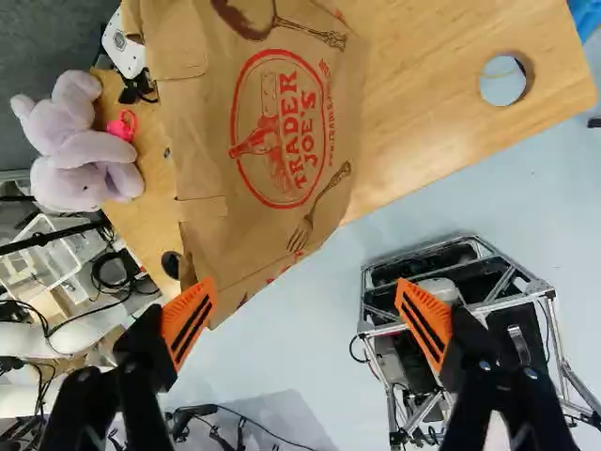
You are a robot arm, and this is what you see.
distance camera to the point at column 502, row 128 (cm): 37
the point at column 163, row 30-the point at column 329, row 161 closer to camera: point at column 163, row 30
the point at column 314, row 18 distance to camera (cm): 25
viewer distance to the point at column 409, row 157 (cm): 42
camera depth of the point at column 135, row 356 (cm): 8
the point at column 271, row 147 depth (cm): 28
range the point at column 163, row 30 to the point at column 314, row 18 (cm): 17
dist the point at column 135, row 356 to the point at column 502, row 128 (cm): 53
